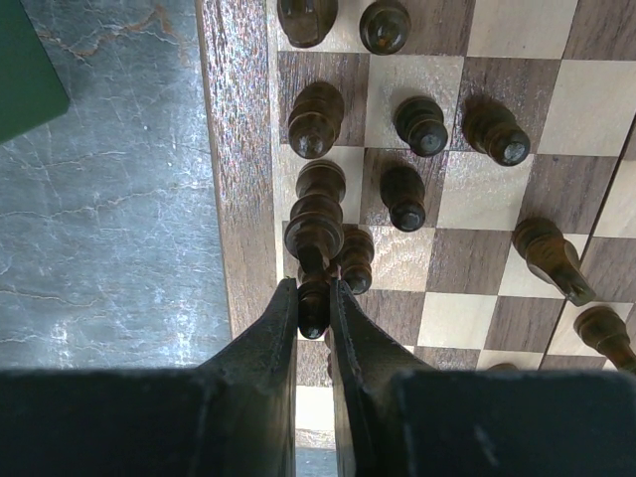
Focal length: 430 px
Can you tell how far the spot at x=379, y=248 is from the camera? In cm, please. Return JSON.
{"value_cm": 17.1}
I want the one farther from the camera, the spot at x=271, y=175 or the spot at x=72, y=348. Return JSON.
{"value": "spot at x=72, y=348"}
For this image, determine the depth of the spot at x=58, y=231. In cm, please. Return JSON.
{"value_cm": 20.6}
